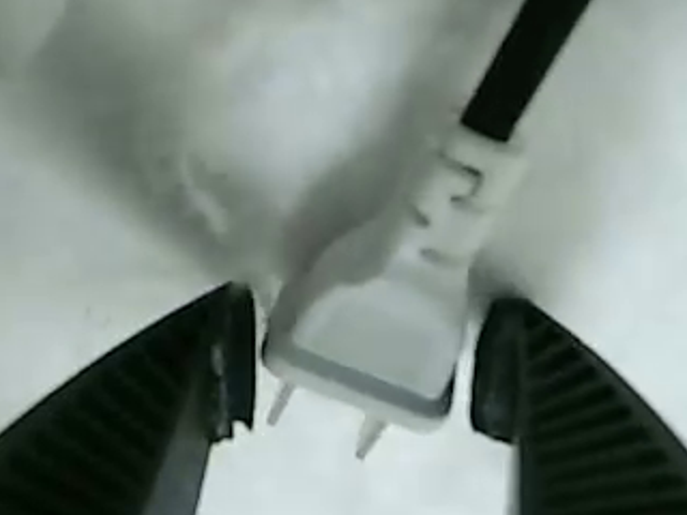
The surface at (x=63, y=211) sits 12 cm from the camera.
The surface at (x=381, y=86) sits 10 cm from the camera.
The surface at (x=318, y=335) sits 11 cm from the camera.
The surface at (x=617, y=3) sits 9 cm from the camera.
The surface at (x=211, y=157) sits 11 cm from the camera.
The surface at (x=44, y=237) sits 12 cm from the camera.
